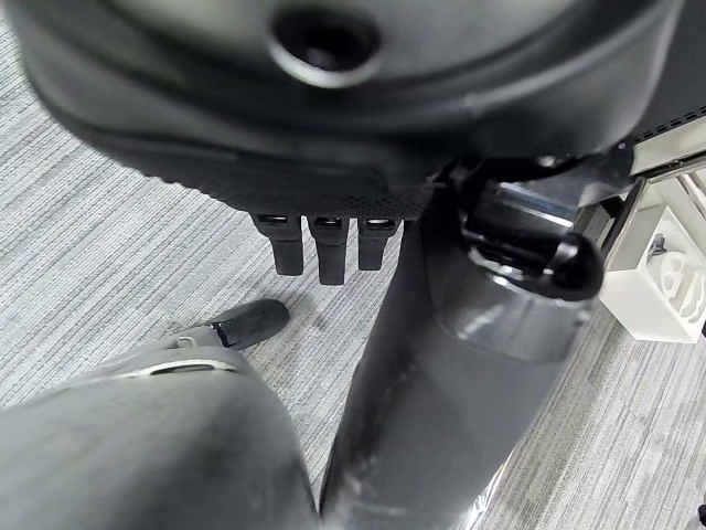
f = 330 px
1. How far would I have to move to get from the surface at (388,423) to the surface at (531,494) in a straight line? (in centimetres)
Close to 86.5 cm.
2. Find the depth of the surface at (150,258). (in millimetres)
Maybe 571 mm.
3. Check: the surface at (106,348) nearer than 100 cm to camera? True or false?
True.
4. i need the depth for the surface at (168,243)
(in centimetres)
Looks like 58.1 cm.
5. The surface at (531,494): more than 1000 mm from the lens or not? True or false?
False.
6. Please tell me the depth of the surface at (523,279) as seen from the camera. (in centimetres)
Looks like 5.7 cm.
